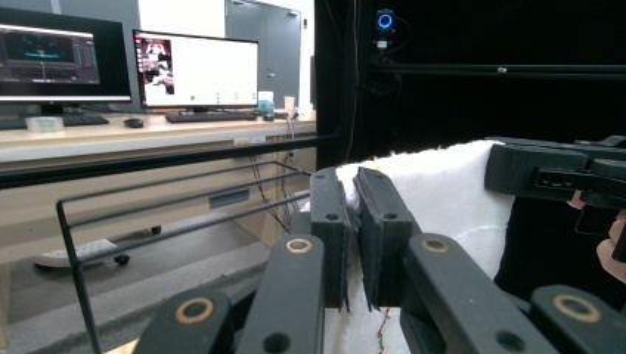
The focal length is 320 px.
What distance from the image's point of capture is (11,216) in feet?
3.550

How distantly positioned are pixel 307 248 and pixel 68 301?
177.6 centimetres

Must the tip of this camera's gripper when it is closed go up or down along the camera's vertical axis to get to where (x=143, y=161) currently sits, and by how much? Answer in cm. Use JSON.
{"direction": "up", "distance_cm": 5.5}

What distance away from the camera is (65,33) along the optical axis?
1336mm

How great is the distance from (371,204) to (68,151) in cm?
132.3

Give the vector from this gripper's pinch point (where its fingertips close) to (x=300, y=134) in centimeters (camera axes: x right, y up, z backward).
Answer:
(-8.2, 24.2, -167.2)

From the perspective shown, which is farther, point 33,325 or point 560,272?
point 33,325

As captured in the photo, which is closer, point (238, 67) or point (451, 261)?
point (451, 261)

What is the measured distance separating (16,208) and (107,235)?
0.297m

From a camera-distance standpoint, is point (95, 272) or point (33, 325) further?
point (95, 272)

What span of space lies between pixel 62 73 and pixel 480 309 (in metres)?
1.774

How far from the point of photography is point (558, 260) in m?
1.047

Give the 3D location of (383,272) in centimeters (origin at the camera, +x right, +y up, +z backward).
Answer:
(1.7, -2.4, -8.0)

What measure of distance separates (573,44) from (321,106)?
0.904 m

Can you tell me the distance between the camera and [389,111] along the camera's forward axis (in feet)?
5.073

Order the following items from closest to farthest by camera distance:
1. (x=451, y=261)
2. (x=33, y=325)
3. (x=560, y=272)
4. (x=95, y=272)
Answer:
(x=451, y=261) < (x=560, y=272) < (x=33, y=325) < (x=95, y=272)

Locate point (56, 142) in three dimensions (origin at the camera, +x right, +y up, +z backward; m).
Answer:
(-0.873, 0.119, -1.081)

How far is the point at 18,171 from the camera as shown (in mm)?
802

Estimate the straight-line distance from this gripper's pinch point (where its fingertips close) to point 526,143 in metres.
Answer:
0.116

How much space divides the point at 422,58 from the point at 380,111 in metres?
0.306

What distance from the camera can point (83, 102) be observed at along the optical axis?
1.437m

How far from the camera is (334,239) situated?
81mm

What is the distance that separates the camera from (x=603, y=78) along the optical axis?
88.5 centimetres

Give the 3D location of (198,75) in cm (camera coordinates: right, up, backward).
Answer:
(-59.6, 52.5, -165.5)

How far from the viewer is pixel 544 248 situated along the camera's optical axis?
3.522 feet

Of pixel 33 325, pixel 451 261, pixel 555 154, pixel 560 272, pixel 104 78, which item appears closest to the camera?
pixel 451 261

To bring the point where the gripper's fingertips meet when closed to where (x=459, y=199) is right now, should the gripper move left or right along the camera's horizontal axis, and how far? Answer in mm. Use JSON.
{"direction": "right", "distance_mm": 63}
